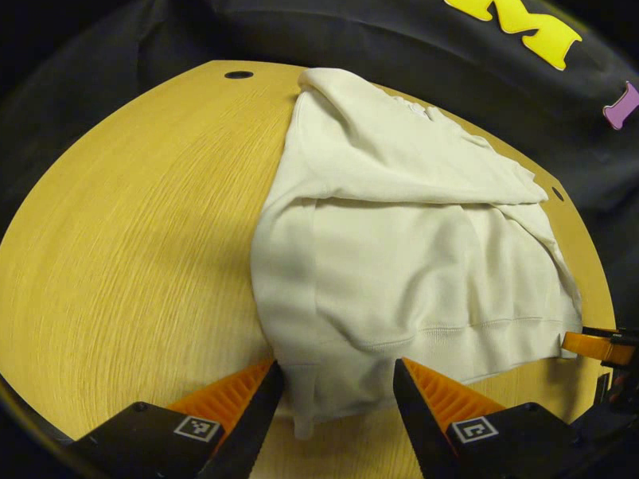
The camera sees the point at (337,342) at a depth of 15 cm.
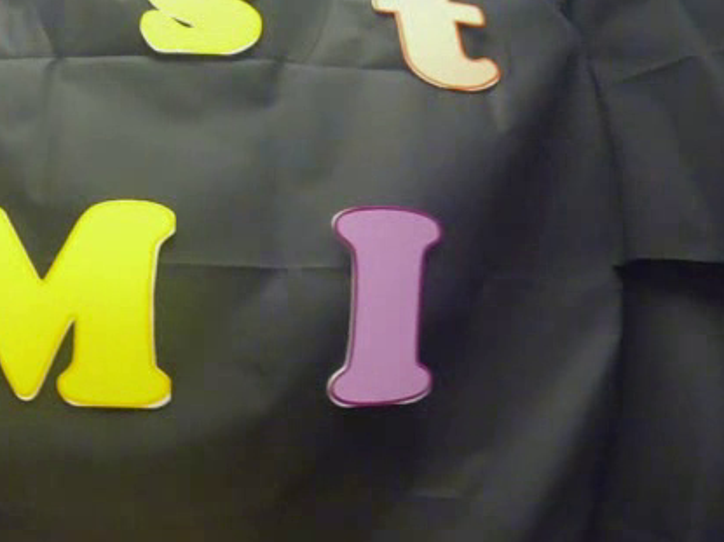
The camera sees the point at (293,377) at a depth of 75 cm.
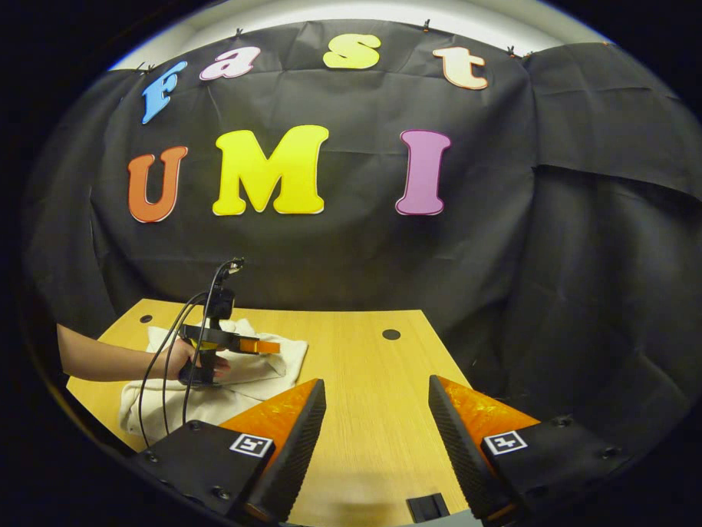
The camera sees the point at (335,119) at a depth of 65 cm.
